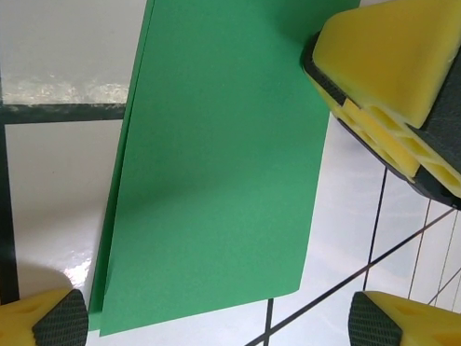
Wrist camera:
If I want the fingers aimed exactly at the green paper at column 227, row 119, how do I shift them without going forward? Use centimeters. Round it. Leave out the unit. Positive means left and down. 0, -4
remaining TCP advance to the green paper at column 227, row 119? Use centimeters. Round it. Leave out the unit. 4
